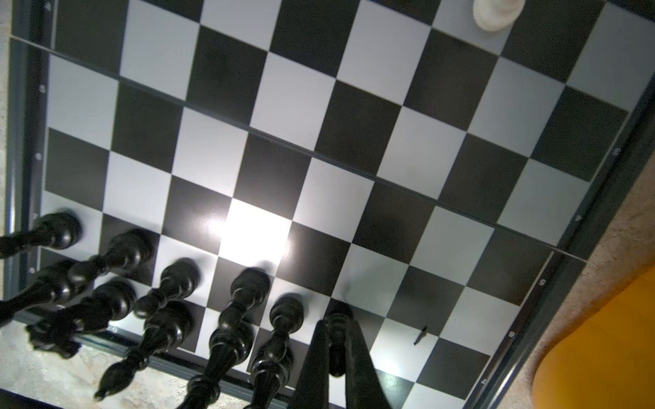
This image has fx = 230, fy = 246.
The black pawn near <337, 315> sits 10.6 centimeters from the camera.
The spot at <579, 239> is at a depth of 9.7 centimeters.
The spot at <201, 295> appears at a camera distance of 11.0 centimeters.
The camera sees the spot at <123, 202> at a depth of 10.2 centimeters.
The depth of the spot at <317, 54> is 8.7 centimeters.
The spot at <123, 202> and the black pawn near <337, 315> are 10.7 centimeters apart.
